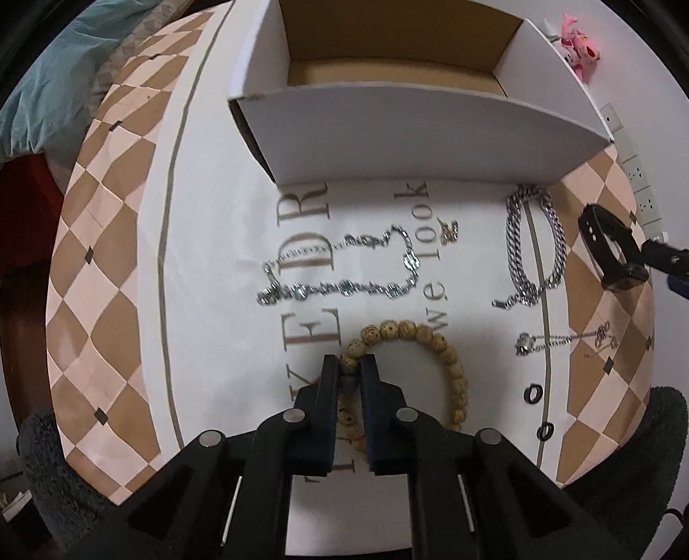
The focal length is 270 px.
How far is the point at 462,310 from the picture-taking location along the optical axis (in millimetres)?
131

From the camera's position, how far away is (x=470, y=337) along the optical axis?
129 millimetres

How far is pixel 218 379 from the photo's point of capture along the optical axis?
0.411 feet

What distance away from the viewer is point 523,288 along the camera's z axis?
133 millimetres

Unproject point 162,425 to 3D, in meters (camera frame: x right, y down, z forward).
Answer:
(-0.111, 0.086, 0.120)

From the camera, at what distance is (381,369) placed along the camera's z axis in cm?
12.7

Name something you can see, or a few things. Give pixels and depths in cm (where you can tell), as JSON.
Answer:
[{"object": "thick silver chain", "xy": [533, 247]}, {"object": "blue blanket", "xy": [69, 79]}, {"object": "silver charm bracelet", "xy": [344, 274]}, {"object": "white table runner", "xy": [202, 300], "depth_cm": 13.1}, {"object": "open white cardboard box", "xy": [411, 136], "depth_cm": 10.2}, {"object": "wooden bead bracelet", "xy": [433, 340]}]

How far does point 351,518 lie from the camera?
0.114 m

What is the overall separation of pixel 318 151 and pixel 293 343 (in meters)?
0.090

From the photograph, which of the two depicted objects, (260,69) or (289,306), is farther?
(289,306)

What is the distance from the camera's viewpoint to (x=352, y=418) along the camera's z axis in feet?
0.402

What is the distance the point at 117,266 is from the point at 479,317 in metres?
0.223

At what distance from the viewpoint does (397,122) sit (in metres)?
0.092

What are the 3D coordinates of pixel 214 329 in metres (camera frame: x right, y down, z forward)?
(-0.068, 0.025, 0.129)

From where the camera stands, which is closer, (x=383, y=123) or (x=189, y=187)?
(x=383, y=123)

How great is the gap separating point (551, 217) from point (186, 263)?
22.7 cm

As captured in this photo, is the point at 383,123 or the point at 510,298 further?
the point at 510,298

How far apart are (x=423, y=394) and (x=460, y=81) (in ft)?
0.714
